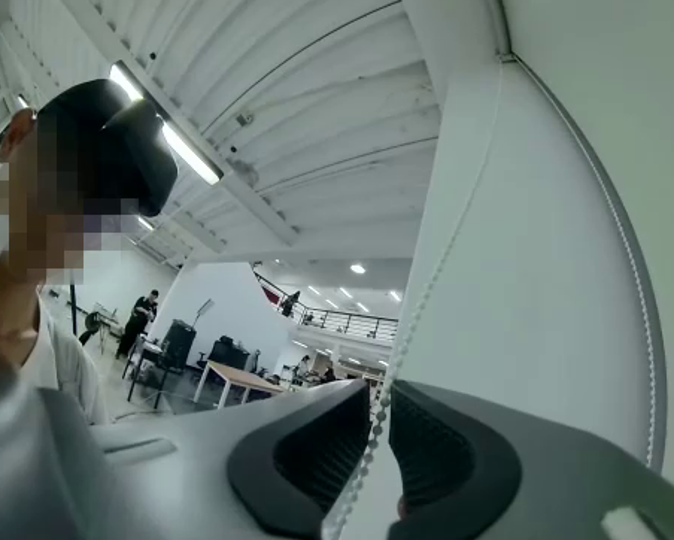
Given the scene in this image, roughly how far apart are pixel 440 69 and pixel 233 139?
1586mm

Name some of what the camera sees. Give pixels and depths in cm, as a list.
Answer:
- ceiling (281, 96): 118.5 cm

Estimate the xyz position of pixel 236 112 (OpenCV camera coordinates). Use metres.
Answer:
(-0.746, -1.090, 1.387)

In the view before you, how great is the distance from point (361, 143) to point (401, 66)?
20.88 inches

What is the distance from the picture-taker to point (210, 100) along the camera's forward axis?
134.4cm

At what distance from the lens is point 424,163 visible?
1.229 m

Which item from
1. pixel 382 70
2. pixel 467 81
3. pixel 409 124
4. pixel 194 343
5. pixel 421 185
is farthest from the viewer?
pixel 194 343

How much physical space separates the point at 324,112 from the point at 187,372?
4910 millimetres

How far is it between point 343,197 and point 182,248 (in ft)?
12.661

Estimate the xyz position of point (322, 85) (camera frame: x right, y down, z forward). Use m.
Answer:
(-0.117, -1.000, 1.050)

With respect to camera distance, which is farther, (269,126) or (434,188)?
(269,126)

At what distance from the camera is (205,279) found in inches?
167.04

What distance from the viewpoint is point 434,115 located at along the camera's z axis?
0.961 meters

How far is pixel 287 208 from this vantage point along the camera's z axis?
7.240 feet

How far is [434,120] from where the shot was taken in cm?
98.2

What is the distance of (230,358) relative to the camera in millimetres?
4323

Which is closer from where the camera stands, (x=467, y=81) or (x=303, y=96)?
(x=467, y=81)

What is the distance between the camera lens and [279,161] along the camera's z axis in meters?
1.690
